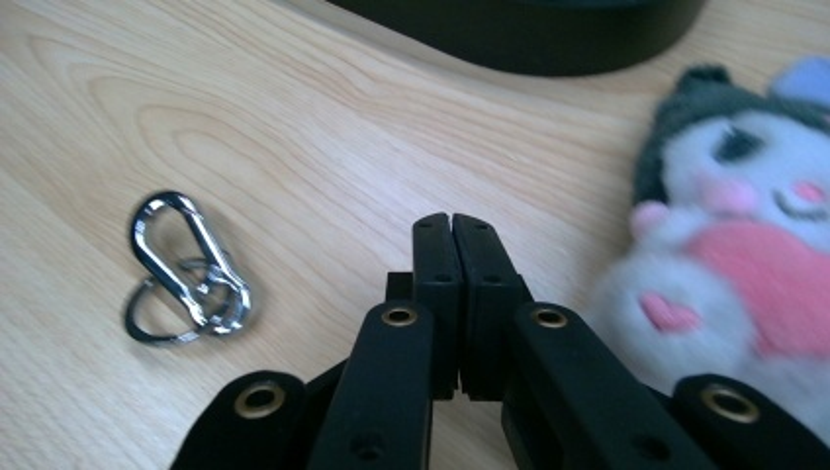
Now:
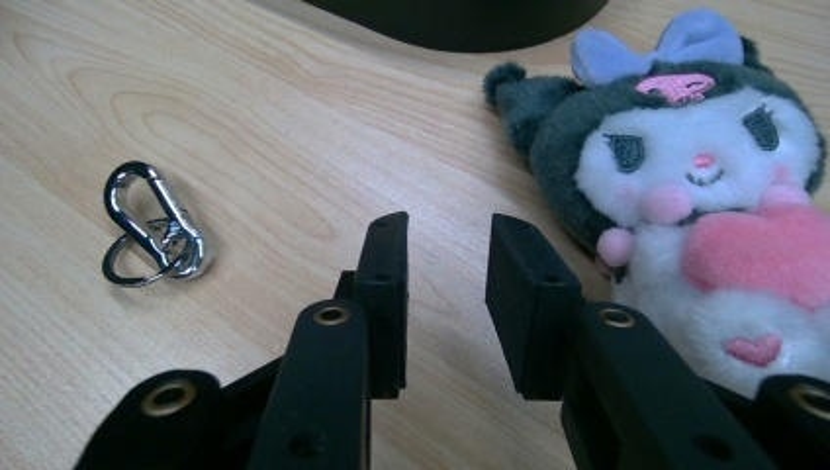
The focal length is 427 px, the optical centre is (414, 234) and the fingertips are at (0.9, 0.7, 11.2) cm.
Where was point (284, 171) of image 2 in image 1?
[339, 206]
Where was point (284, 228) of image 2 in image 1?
[341, 275]
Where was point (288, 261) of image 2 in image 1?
[347, 317]
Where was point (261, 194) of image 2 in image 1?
[312, 233]
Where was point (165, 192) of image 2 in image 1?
[205, 230]
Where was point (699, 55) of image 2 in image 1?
out of view
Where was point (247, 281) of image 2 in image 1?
[297, 340]
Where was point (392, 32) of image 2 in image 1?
[455, 50]
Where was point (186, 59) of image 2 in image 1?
[223, 71]
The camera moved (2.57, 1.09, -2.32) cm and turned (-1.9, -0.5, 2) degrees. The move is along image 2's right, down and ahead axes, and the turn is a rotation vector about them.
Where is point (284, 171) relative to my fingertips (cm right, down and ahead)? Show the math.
In image 1: (339, 206)
Lens distortion: small
Corrected for the turn = (339, 206) rotated by (1.9, 0.5, -2) degrees = (341, 194)
Parallax in x = 341 − 284 = 57 px
Pixels from centre = 341 − 414 = -73 px
Depth = (focal length × move right − pixels from centre × move ahead) / parallax = (427 × 2.57 − (-73) × (-2.32)) / 57 = (1097.39 − 169.36) / 57 = 928.03 / 57 = 16.3 cm
Right of the camera = (x − centre x) × depth / focal length = (284 − 414) × 16.3 / 427 = -5.0 cm
Down from the camera = (y − centre y) × depth / focal length = (171 − 234) × 16.3 / 427 = -2.4 cm
Offset = (right, down, depth) − fingertips = (-5.0, -2.4, 16.3) − (0.9, 0.7, 11.2) = (-5.9, -3.1, 5.1) cm
Would the fingertips close on that exact spot? no
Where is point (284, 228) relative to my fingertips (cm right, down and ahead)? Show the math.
In image 1: (341, 275)
Lens distortion: small
Corrected for the turn = (341, 275) rotated by (1.9, 0.5, -2) degrees = (346, 263)
Parallax in x = 346 − 284 = 62 px
Pixels from centre = 346 − 414 = -68 px
Depth = (focal length × move right − pixels from centre × move ahead) / parallax = (427 × 2.57 − (-68) × (-2.32)) / 62 = (1097.39 − 157.76) / 62 = 939.63 / 62 = 15.2 cm
Right of the camera = (x − centre x) × depth / focal length = (284 − 414) × 15.2 / 427 = -4.6 cm
Down from the camera = (y − centre y) × depth / focal length = (228 − 234) × 15.2 / 427 = -0.2 cm
Offset = (right, down, depth) − fingertips = (-4.6, -0.2, 15.2) − (0.9, 0.7, 11.2) = (-5.5, -0.9, 4.0) cm
Would the fingertips close on that exact spot? no
